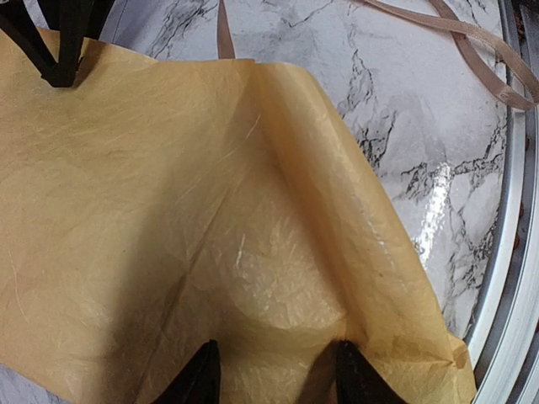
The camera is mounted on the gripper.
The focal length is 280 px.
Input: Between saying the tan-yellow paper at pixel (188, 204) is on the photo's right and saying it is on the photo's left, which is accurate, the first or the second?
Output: the second
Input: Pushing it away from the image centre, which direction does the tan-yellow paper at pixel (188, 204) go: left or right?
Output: left
